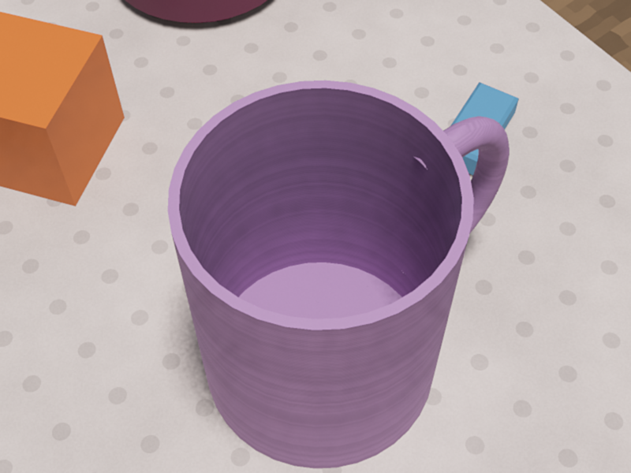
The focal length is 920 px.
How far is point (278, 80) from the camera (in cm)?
40.2
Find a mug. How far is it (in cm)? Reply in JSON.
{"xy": [326, 246], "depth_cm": 33.7}
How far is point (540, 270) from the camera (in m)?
0.35
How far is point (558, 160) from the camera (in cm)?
37.7
